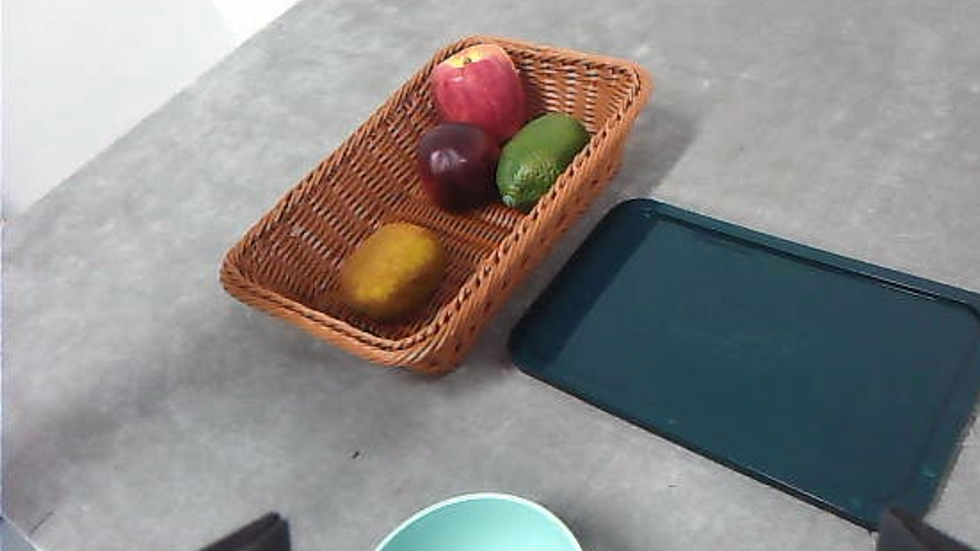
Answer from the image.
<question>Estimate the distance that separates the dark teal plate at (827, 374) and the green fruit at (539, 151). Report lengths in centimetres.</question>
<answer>Between the dark teal plate at (827, 374) and the green fruit at (539, 151), the distance is 24 cm.</answer>
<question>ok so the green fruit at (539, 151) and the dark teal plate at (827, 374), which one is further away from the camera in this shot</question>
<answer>Of the pair the green fruit at (539, 151) and the dark teal plate at (827, 374), the one farther out is the green fruit.</answer>
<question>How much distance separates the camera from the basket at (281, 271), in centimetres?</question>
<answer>The depth of the basket at (281, 271) is 56 cm.</answer>
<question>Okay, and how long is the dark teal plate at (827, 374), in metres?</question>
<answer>At its longest, the dark teal plate at (827, 374) measures roughly 0.26 m.</answer>
